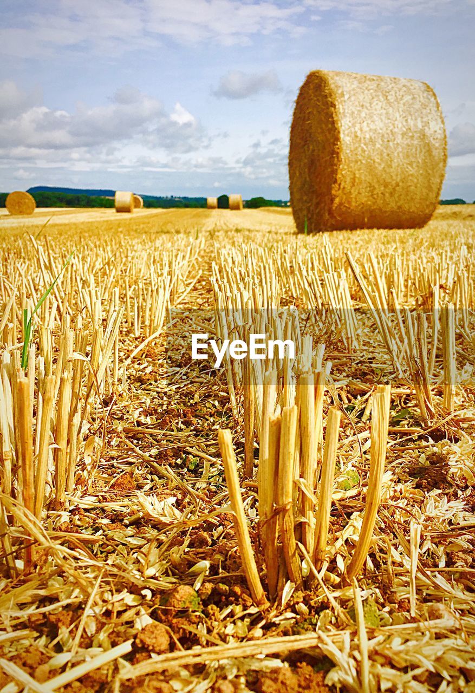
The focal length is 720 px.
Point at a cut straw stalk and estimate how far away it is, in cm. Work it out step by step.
Position in the image: (268, 479)
Opposite edges: (268, 373), (272, 595)
Size in the image = √((272 − 268)² + (595 − 373)²) = 222 px
Actual size ≈ 16.0 cm
Depth = focal length × actual size ÷ size in the image = 720 × 16.0 ÷ 222 = 51.9 cm
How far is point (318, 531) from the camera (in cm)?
52.9
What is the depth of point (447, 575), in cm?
55.2
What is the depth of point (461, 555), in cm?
56.6
